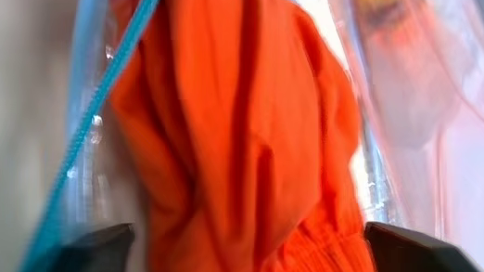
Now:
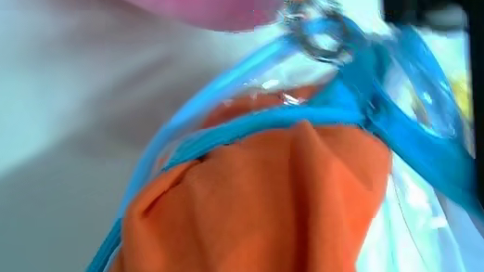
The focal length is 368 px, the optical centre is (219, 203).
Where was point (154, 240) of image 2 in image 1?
moved
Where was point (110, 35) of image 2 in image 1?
out of view
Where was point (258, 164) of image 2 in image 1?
moved
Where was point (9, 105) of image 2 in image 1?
out of view
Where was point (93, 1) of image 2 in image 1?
out of view
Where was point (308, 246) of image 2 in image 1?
moved
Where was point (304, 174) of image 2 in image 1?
moved
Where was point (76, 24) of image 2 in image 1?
out of view
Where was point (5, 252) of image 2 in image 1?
out of view
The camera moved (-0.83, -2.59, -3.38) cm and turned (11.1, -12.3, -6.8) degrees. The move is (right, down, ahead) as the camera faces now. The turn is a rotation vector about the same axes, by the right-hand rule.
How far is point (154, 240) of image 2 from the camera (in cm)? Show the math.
In image 1: it moved, so can't triangulate
Depth by eye ≈ 6.7 cm
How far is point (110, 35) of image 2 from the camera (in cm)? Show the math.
In image 1: out of view, so can't triangulate
Depth by eye ≈ 19.2 cm
